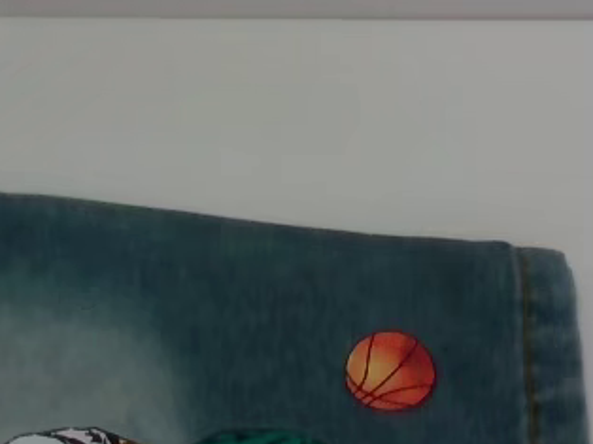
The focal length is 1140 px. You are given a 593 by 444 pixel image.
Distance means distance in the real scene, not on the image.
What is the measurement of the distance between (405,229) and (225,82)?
10.6cm

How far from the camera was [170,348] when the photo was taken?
14.76 inches

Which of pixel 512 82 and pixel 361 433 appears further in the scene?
pixel 512 82

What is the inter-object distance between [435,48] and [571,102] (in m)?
0.06

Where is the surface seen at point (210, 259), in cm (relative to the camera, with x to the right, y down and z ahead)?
(-3.0, 1.3, 39.5)

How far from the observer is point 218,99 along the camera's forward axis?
1.492ft

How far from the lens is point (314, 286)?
38.6cm

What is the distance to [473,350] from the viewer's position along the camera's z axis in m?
0.37

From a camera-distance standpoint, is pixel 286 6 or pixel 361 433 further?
pixel 286 6

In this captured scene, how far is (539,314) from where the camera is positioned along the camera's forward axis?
0.37m

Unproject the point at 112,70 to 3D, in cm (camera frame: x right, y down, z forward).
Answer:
(-7.7, -6.3, 47.0)

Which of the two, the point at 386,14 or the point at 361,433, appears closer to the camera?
the point at 361,433

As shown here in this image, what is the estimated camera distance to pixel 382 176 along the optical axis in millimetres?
420

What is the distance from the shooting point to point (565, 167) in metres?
0.42

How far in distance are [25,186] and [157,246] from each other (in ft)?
0.22

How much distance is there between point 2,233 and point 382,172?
13.9cm

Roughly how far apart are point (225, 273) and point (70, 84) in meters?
0.13

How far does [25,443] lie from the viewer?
358mm

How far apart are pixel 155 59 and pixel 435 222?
144mm

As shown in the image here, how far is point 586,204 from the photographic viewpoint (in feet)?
1.33

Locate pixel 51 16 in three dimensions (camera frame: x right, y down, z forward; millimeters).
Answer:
(-107, -90, 490)
